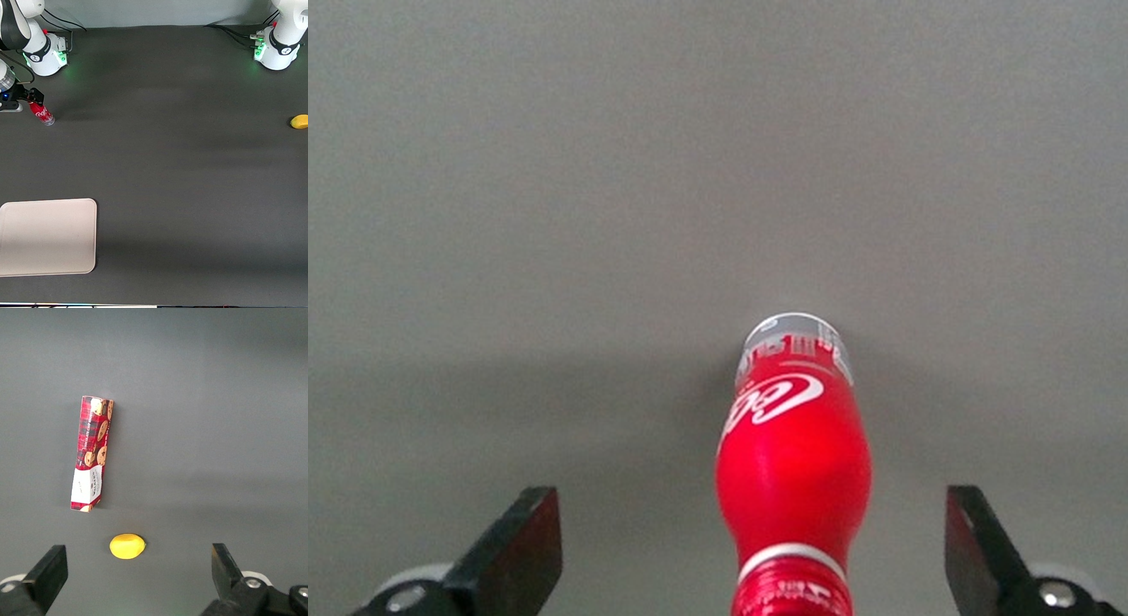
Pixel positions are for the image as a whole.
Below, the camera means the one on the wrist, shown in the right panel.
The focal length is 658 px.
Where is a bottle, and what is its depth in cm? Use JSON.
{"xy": [791, 536], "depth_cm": 16.6}
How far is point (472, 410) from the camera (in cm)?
32.4
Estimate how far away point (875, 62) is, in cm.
29.0
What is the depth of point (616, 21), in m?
0.285
